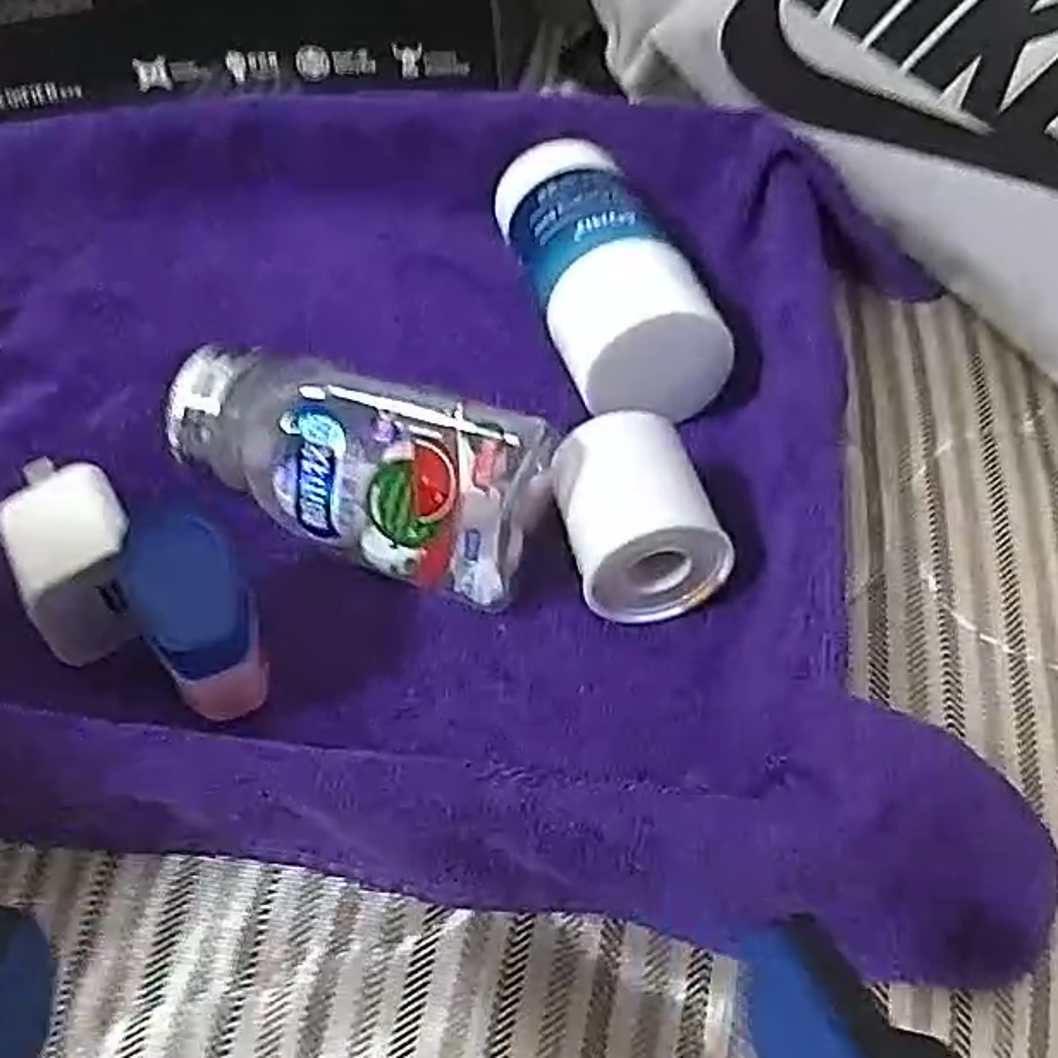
### What would the white cap seen at (x=652, y=549) measure tip to tip? Tell me briefly.
Looks like 4.2 cm.

### The white cap seen at (x=652, y=549) width? Tell me briefly.
Just about 2.7 cm.

### What would you say the width of the blue oval cap seen at (x=184, y=580) is? Tell me briefly.
Somewhere near 2.1 cm.

### What's the distance to the white cap seen at (x=652, y=549) from the camera position? Tell me briefly.
Roughly 18.9 cm.

